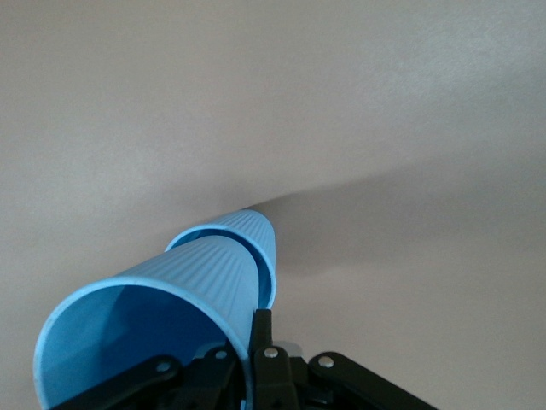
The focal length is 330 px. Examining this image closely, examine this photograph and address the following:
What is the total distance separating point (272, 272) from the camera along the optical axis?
230 mm

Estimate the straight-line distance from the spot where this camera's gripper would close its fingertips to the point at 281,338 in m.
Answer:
0.200

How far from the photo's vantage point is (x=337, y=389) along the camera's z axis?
0.099 metres

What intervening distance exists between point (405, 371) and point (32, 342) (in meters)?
0.424

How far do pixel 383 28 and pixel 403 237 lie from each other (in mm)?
183

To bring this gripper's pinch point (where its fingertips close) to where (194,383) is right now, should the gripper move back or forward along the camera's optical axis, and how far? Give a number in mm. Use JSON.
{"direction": "back", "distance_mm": 66}

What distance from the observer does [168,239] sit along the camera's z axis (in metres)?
0.337

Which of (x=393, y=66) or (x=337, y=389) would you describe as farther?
(x=393, y=66)

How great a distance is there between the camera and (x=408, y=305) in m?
0.322

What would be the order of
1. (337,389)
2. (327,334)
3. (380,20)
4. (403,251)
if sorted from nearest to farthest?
(337,389), (380,20), (403,251), (327,334)

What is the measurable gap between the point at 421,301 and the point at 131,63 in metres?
0.354

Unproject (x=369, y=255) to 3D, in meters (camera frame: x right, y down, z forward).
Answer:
(0.091, 0.047, 0.316)

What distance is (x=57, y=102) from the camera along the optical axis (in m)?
0.319

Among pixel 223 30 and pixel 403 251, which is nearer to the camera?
pixel 223 30

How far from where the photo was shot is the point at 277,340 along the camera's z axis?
348 millimetres

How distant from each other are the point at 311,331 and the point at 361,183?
0.161 m

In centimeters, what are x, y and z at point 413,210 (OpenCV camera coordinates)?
(12.6, 0.4, 30.1)

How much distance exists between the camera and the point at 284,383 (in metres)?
0.094

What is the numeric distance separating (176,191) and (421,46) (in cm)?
25.4

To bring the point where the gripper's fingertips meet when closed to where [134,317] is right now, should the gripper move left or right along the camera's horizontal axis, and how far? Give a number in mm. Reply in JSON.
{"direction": "left", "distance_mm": 65}

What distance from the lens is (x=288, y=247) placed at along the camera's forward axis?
0.323 meters

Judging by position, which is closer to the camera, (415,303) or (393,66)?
(393,66)

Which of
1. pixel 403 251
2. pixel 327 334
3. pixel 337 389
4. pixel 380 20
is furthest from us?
pixel 327 334

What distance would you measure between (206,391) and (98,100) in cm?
30.9

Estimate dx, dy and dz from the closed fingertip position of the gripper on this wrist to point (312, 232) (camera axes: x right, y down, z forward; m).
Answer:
(0.047, -0.034, 0.154)

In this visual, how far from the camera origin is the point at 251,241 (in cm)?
23.4

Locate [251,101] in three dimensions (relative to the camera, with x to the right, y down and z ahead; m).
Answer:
(-0.022, -0.095, 0.297)
